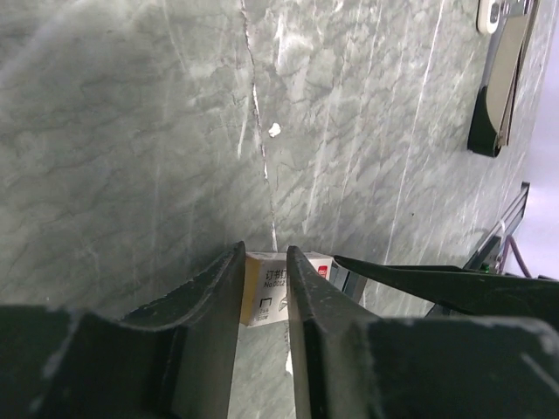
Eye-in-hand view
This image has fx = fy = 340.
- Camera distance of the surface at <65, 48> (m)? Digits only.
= 0.091
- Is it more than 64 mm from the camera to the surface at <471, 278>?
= yep
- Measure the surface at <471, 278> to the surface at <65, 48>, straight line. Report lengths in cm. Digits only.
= 16.7
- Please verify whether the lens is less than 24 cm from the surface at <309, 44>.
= yep
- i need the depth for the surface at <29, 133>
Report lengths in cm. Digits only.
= 9.0
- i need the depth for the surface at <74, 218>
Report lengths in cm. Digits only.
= 10.2
